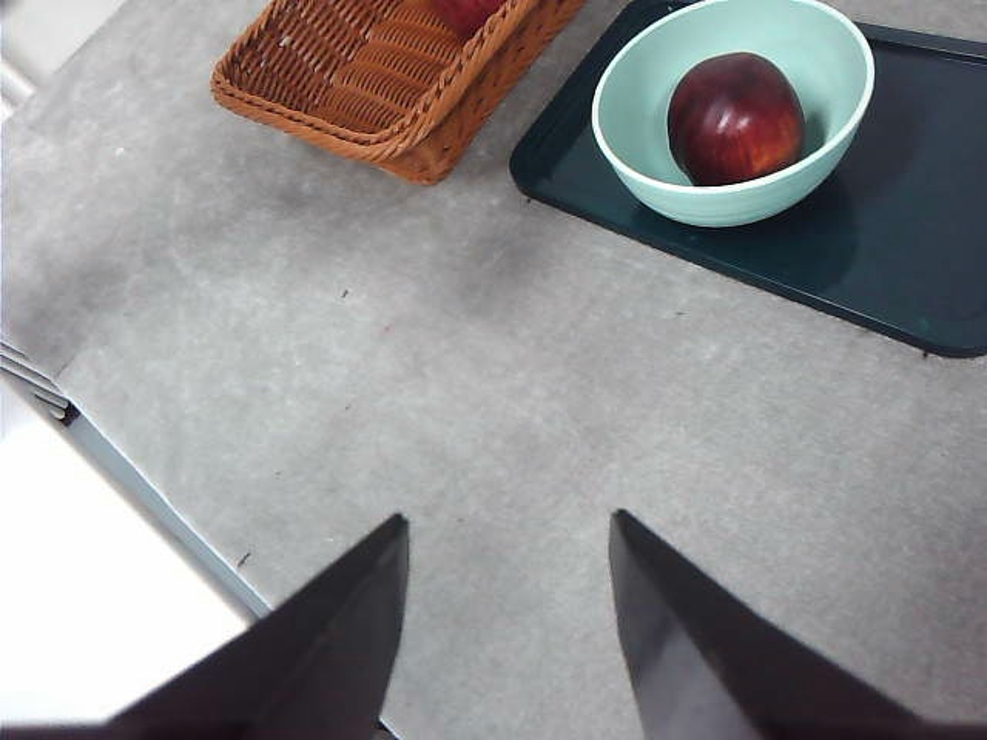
Q1. Were the photo reflected across its horizontal midline, where would the red apple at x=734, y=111 end up, left or right?
A1. Right

Q2. Suppose the image is cut in two down the middle and only the right piece is saved. Is the red apple in the saved piece?
A2. Yes

Q3. After a quarter turn to the left, which edge would the smooth mint-green bowl at x=824, y=54 be closer to, the top or bottom?
A3. Top

Q4. Suppose two grippers wait at opposite side edges of the image. Which one, left or right, has the longer reach to the dark tray at x=882, y=250?
A4. Left

Q5. If one arm comes in from the left edge of the photo and another from the right, which arm is nearer to the smooth mint-green bowl at x=824, y=54, right or left?
A5. Right

